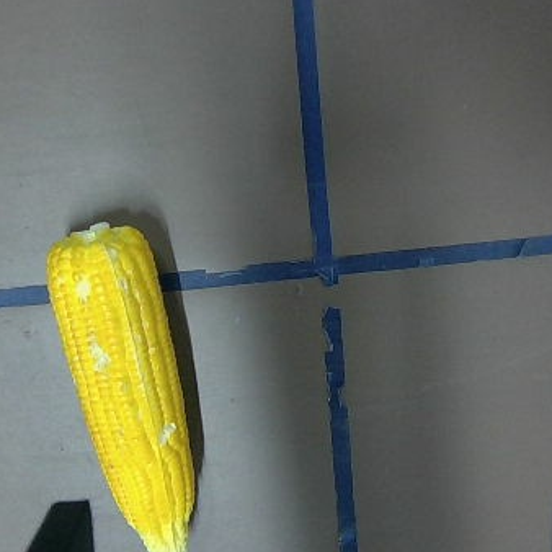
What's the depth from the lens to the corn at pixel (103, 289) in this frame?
approximately 34.2 cm

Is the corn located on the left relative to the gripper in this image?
yep

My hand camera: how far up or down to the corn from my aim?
1.6 cm up

